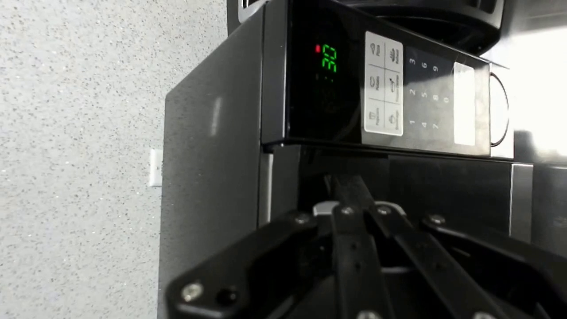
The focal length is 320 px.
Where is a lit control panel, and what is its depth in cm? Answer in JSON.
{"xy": [399, 89], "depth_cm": 22.9}
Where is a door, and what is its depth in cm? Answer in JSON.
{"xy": [447, 190], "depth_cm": 24.7}
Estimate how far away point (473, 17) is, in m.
0.296
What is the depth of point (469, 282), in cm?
8.0
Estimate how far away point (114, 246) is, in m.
0.611
